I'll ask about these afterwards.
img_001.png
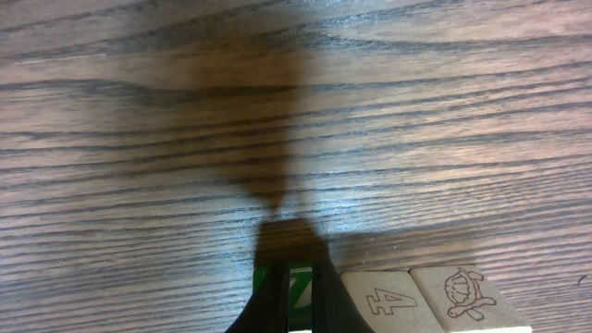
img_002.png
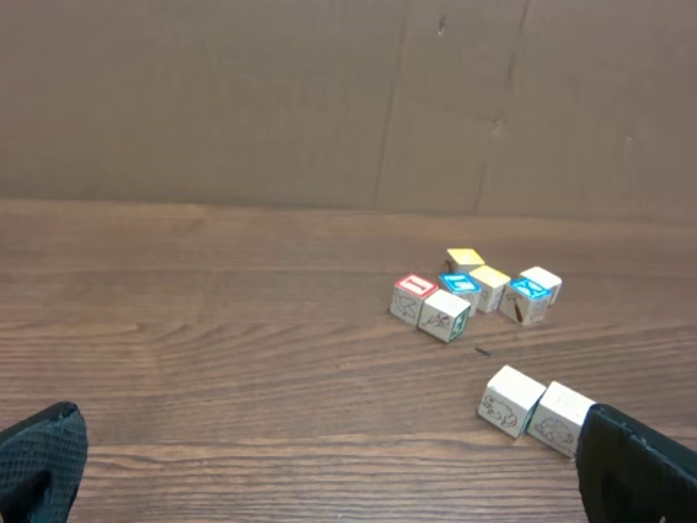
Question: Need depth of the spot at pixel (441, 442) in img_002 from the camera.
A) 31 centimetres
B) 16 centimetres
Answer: A

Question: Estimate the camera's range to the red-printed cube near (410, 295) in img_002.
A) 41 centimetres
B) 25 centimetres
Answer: A

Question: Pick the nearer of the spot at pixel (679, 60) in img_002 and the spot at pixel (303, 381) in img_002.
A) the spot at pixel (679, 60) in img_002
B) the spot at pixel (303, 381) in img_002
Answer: B

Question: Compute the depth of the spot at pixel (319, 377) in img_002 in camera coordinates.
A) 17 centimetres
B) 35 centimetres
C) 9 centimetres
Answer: B

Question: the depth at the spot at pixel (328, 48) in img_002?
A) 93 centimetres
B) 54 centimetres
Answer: B

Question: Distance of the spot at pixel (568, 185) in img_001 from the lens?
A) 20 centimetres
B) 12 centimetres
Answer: B

